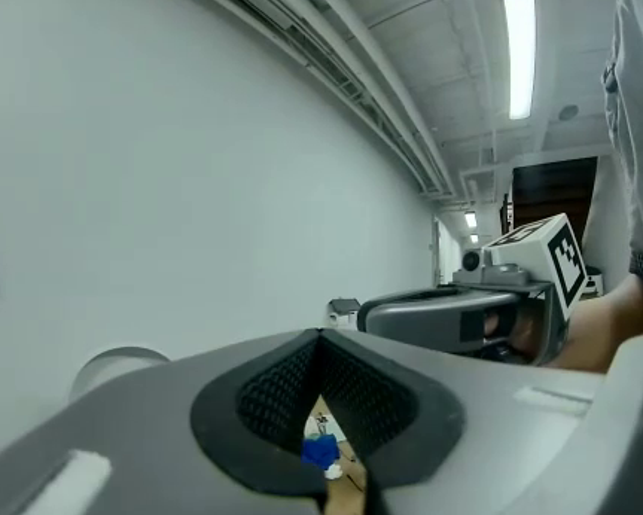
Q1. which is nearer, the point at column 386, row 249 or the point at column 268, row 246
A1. The point at column 268, row 246, by the look of it.

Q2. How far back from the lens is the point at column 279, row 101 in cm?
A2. Around 106.9 centimeters.

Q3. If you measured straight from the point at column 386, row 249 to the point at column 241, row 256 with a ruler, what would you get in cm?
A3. Close to 143.7 centimeters.

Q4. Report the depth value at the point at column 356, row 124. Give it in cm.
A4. 169.6 centimeters.

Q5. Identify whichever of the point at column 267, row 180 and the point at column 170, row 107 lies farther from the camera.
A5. Farther: the point at column 267, row 180

